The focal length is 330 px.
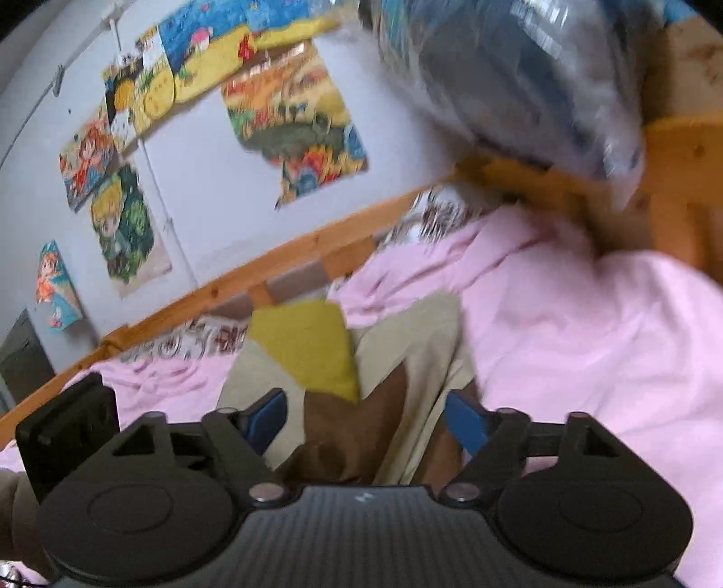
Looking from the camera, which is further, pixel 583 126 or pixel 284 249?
pixel 284 249

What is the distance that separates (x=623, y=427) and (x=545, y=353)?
125 mm

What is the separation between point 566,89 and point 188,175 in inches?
33.38

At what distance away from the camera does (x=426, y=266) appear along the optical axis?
40.6 cm

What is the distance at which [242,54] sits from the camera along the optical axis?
1.933 feet

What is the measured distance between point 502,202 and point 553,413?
1.188 ft

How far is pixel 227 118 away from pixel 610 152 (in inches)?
31.97

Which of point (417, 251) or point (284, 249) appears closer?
point (417, 251)

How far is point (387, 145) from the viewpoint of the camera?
66.1 cm

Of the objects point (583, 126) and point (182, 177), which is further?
point (182, 177)

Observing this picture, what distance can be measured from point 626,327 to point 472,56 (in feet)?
0.711

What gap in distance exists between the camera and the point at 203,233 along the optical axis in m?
0.762

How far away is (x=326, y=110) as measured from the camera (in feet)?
2.105

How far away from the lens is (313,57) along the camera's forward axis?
0.594 metres

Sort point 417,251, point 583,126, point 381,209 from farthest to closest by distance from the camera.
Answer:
point 381,209 > point 417,251 > point 583,126

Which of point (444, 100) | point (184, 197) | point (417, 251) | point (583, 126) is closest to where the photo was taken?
point (583, 126)

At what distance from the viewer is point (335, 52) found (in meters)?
0.587

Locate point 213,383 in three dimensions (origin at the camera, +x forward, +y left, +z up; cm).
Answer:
(58.0, 28.8, -13.2)

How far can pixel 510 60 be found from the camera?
12.9cm

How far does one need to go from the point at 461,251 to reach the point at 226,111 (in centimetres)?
66.9

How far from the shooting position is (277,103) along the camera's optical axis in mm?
641

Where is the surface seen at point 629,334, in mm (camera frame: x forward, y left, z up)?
(181, -188, -14)

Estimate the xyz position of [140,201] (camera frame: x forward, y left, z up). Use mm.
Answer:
(740, 627, 314)
